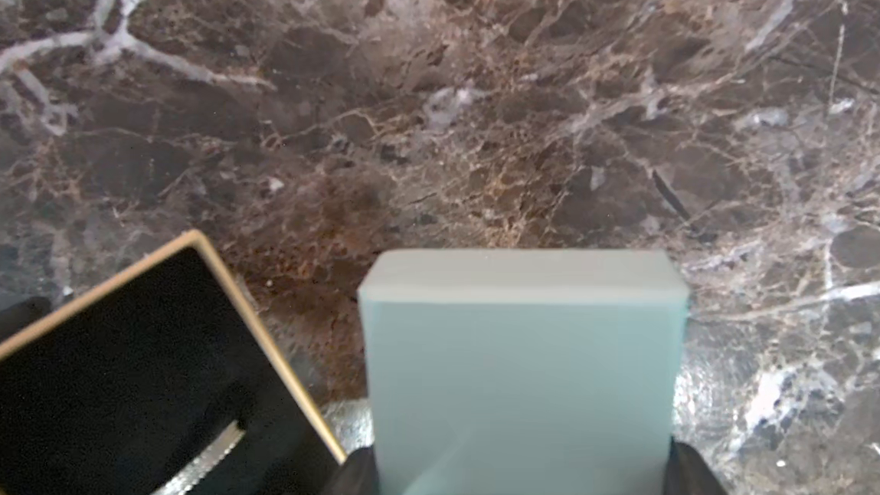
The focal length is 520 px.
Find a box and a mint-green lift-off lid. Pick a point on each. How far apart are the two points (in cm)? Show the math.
Box: at (145, 386), depth ≈ 10.3 cm
Mint-green lift-off lid: at (522, 348), depth ≈ 8.3 cm
Gap in the image plane ≈ 7.6 cm
Depth gap = 10.3 - 8.3 = 2.0 cm
Total distance = √(gap in the image plane² + depth gap²) = √(7.6² + 2.0²) = 7.9 cm
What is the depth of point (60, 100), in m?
0.152
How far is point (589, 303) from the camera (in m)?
0.081
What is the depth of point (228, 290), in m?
0.116
